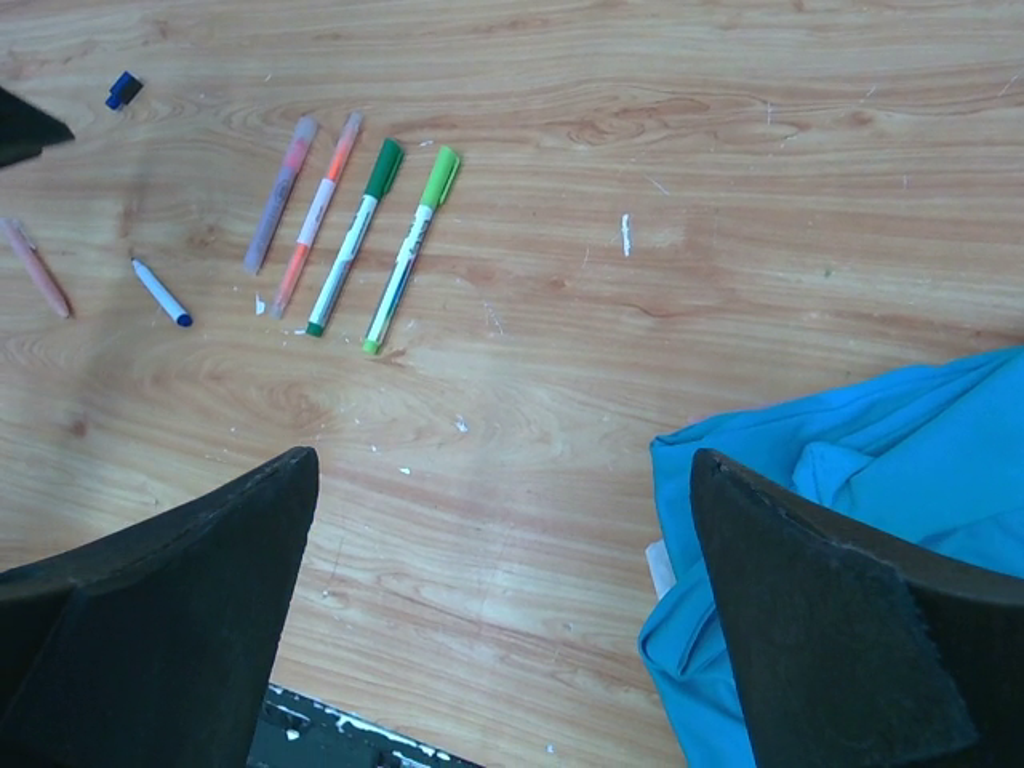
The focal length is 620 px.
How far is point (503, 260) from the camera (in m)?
0.378
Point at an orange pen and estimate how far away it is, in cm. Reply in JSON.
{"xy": [308, 236], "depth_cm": 42.2}
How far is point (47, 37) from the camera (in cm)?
59.1
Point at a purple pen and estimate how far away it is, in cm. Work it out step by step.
Location: (296, 152)
Opposite edges: (249, 272), (310, 118)
Size in pixels = sqrt((310 - 249)^2 + (272 - 118)^2) = 166 px
Actual size ≈ 12.1 cm
Depth = focal length * actual size / size in pixels = 620 * 12.1 / 166 = 45.2 cm
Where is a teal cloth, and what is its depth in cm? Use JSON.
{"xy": [893, 448], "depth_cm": 25.0}
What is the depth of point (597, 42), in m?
0.393
